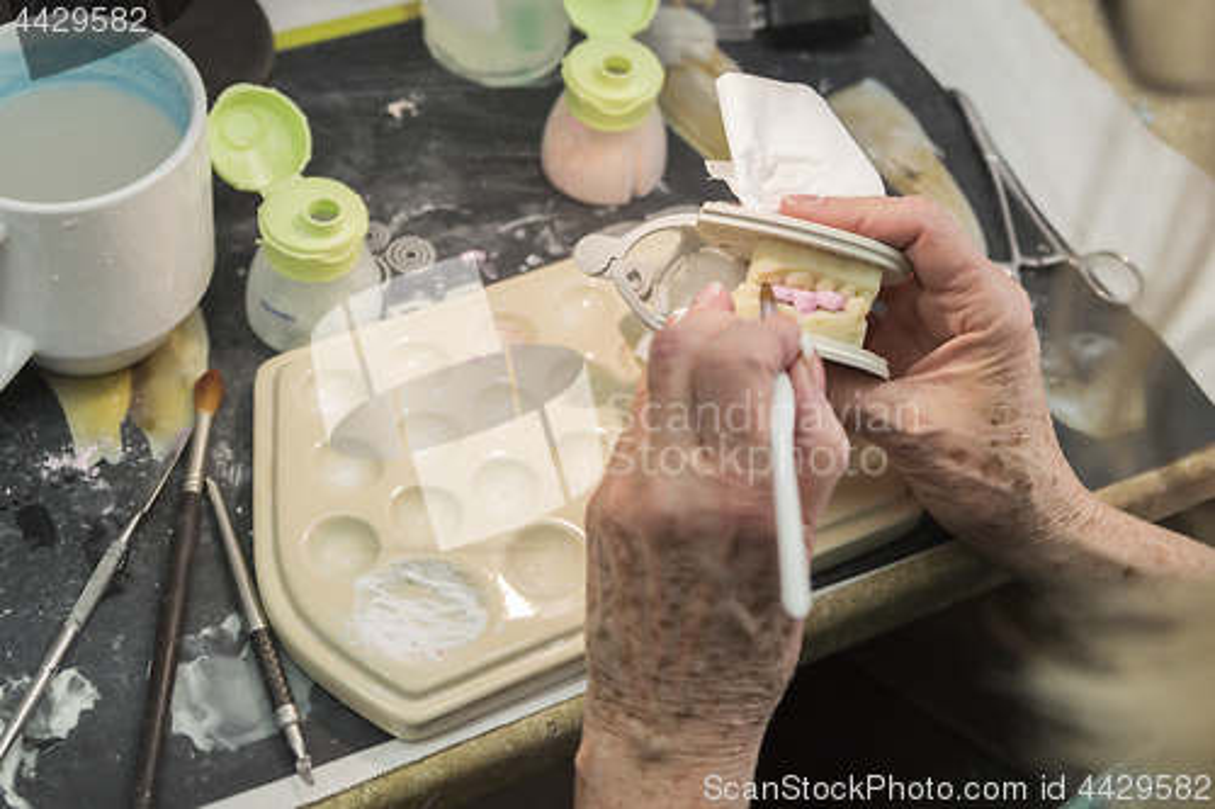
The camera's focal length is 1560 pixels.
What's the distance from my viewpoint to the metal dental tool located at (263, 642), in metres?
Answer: 0.578 metres or so.
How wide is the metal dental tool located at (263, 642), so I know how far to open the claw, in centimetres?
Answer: I'd estimate 0.8 centimetres.
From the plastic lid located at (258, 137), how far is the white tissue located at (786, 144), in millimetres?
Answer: Looks like 223 millimetres.
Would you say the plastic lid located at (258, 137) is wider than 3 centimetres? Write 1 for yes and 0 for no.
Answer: 1
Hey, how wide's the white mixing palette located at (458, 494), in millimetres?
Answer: Roughly 155 millimetres.
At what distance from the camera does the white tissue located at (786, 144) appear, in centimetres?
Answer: The depth is 56.9 centimetres.
